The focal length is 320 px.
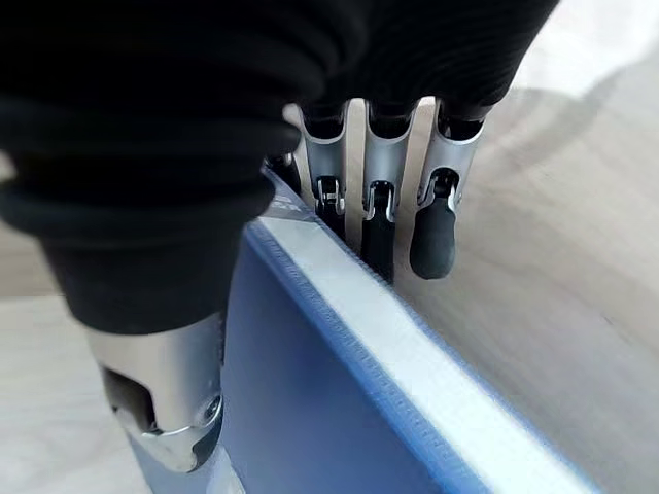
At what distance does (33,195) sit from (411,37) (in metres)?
0.072

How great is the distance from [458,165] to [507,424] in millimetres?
91

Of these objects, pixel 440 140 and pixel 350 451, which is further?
pixel 440 140

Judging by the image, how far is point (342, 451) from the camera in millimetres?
90

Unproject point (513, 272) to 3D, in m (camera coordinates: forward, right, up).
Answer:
(0.137, 0.083, -0.005)

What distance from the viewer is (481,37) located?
6.4cm

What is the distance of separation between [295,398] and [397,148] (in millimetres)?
100

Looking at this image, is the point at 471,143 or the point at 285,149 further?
the point at 471,143

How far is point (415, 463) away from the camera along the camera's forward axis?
66 millimetres

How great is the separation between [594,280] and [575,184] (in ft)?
0.126

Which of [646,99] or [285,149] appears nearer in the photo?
[285,149]

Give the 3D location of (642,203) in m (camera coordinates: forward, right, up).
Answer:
(0.120, 0.122, 0.021)

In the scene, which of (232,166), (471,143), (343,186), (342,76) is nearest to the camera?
(232,166)

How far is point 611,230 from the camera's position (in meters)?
0.124

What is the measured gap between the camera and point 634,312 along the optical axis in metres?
0.121

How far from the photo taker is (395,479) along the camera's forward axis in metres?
0.073

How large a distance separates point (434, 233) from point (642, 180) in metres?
0.077

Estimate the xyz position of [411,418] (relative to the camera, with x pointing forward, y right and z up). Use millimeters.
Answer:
(69, 20, -34)

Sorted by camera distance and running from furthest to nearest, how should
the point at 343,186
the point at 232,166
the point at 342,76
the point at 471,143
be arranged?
the point at 343,186
the point at 471,143
the point at 342,76
the point at 232,166

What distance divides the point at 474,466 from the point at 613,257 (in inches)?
4.36

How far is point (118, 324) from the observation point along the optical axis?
0.202ft

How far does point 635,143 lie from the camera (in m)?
0.121

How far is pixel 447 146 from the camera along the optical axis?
0.395 ft
